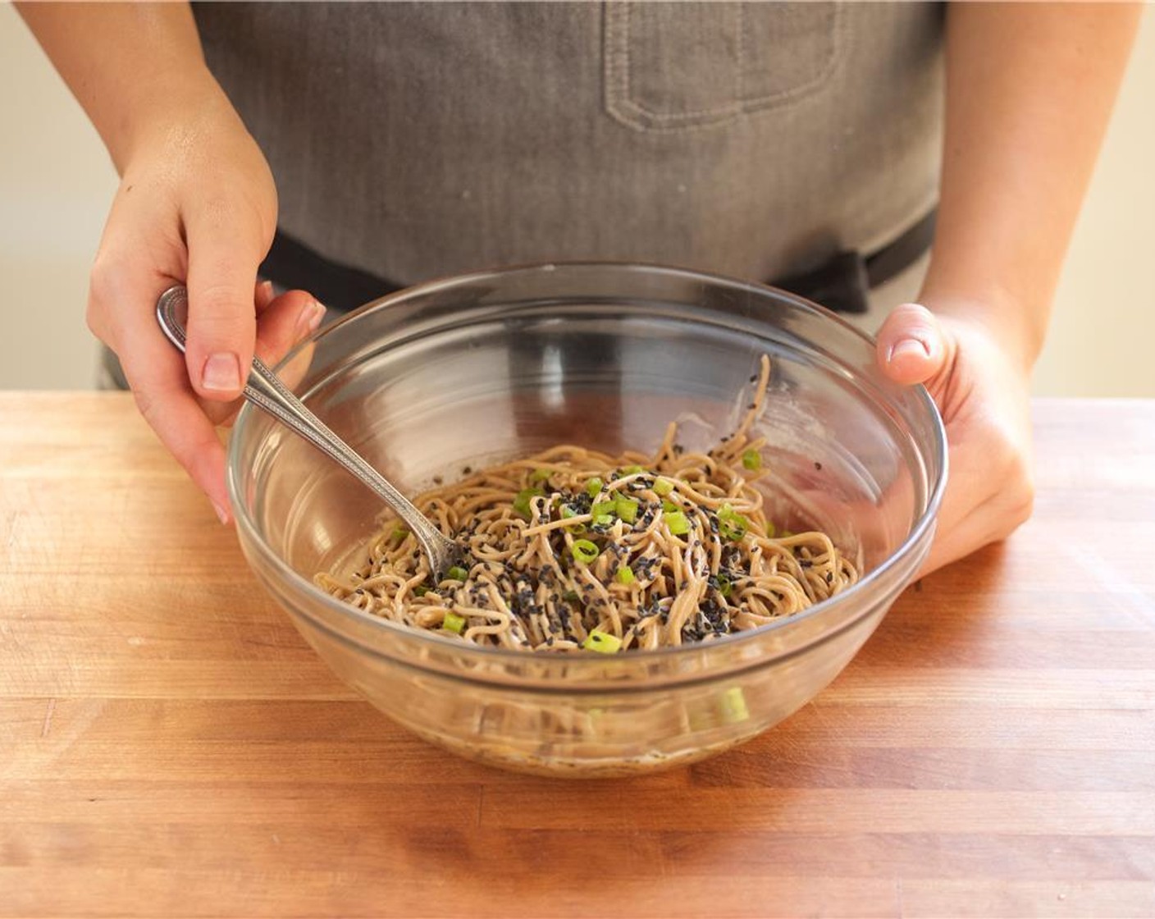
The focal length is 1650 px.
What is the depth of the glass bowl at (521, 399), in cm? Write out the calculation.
Edge pixels: (227, 488), (944, 488)
Actual size ≈ 27.3 cm
Size in the image = 944 - 227 = 717 px
Depth = focal length * actual size / size in the image = 1650 * 27.3 / 717 = 62.8 cm
